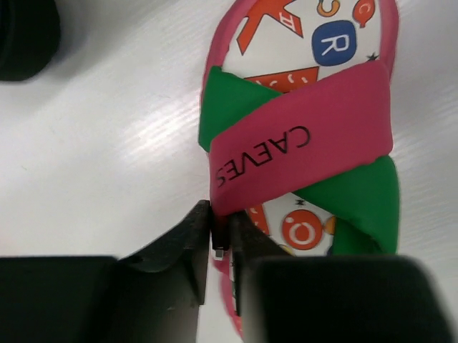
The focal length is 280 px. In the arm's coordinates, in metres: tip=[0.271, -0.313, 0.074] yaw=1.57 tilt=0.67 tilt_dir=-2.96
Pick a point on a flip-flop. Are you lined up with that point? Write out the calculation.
Flip-flop: at (296, 136)
Where the gripper would land if lowered vertically: (220, 205)
Offset right in the image ≈ 0.037 m
Offset up in the image ≈ 0.039 m
Image right, in the arm's axes = (cos(yaw), sin(yaw)) = (cos(1.57), sin(1.57)) = (0.001, 1.000)
Image up, in the arm's axes = (-sin(yaw), cos(yaw)) = (-1.000, 0.001)
Move = offset right × image right + offset up × image up = 0.037 × (0.001, 1.000) + 0.039 × (-1.000, 0.001) = (-0.039, 0.037) m
Target = tip + move = (0.271, -0.313) + (-0.039, 0.037) = (0.232, -0.276) m
Distance to move = √((-0.039)² + 0.037²) = 0.054 m
Lined up (within 0.02 m)? 0.054 ≥ 0.02, so no
